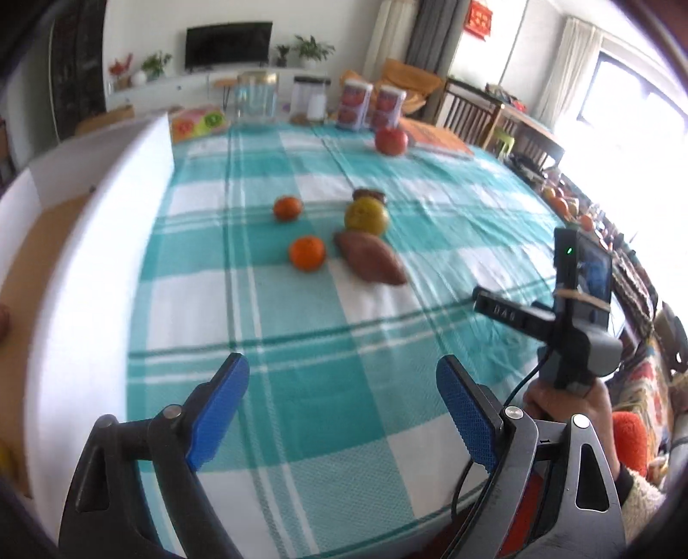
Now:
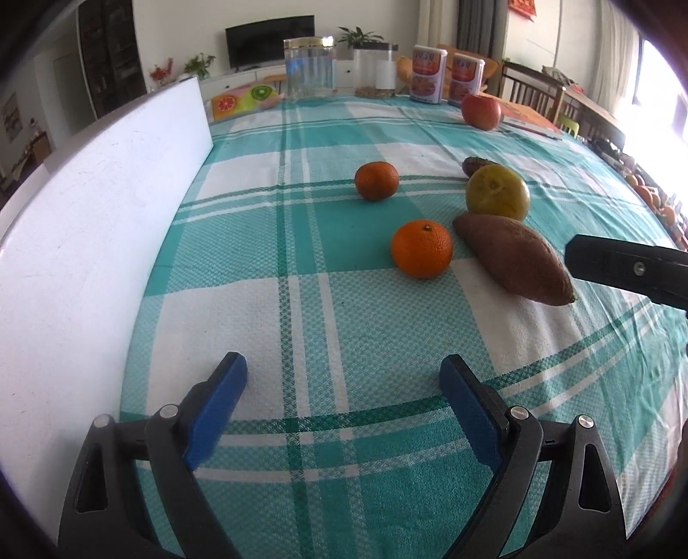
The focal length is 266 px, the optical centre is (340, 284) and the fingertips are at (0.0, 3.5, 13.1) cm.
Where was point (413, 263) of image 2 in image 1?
[300, 262]
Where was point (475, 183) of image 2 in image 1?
[349, 210]
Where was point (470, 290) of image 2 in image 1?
[337, 277]
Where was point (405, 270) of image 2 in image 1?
[296, 266]
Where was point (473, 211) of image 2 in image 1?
[347, 228]
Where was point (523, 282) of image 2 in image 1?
[370, 273]
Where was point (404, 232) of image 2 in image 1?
[296, 244]
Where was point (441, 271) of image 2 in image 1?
[319, 266]
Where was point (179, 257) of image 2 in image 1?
[161, 256]
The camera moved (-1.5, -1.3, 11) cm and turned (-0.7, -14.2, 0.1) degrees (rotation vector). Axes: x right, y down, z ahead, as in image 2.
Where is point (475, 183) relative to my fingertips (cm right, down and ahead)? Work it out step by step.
Same point in image 1: (349, 210)
Lens distortion: too large to triangulate
Estimated depth ~ 15.6 cm
Right of the camera ~ 9.2 cm
Down from the camera ~ -6.9 cm
From the fingertips = (right, down, depth) - fingertips = (9.2, -6.9, 15.6) - (0.0, 3.5, 13.1) = (9.2, -10.4, 2.5) cm
Between the fingers? no
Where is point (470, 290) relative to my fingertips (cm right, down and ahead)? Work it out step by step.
Same point in image 1: (337, 277)
Lens distortion: too large to triangulate
Estimated depth ~ 14.0 cm
Right of the camera ~ 7.4 cm
Down from the camera ~ 0.4 cm
From the fingertips = (right, down, depth) - fingertips = (7.4, 0.4, 14.0) - (0.0, 3.5, 13.1) = (7.4, -3.1, 0.9) cm
Between the fingers? no
